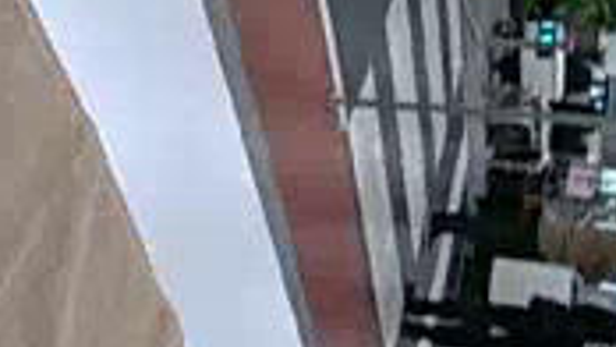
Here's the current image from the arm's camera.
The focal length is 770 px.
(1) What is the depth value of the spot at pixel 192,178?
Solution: Measured from the camera, the spot at pixel 192,178 is 23.8 in away.
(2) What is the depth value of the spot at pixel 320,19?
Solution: Measured from the camera, the spot at pixel 320,19 is 139.3 in away.
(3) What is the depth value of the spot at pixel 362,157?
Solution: Measured from the camera, the spot at pixel 362,157 is 177.5 in away.
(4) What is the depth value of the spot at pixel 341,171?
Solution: Measured from the camera, the spot at pixel 341,171 is 161.5 in away.
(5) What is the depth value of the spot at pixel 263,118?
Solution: Measured from the camera, the spot at pixel 263,118 is 116.8 in away.
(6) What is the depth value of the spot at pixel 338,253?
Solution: Measured from the camera, the spot at pixel 338,253 is 164.4 in away.
